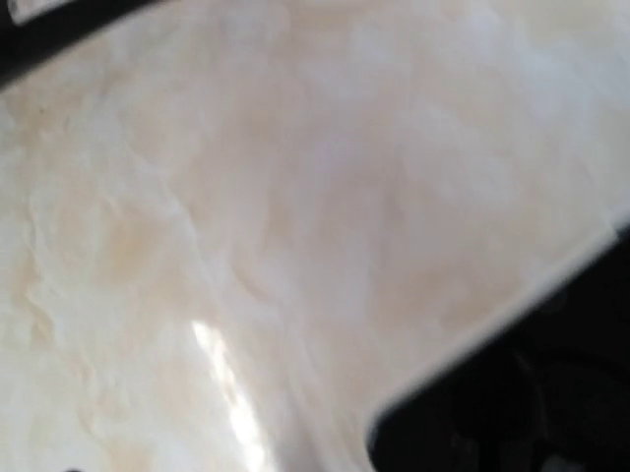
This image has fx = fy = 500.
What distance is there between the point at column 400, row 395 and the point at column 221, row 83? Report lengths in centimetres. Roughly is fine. 12 centimetres
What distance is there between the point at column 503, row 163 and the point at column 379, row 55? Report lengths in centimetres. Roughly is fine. 5 centimetres
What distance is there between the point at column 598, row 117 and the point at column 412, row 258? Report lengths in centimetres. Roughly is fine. 7 centimetres
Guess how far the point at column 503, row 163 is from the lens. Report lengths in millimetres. 135 millimetres
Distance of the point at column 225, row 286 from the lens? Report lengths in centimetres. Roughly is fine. 15 centimetres
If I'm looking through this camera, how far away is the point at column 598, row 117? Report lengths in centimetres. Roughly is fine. 13 centimetres
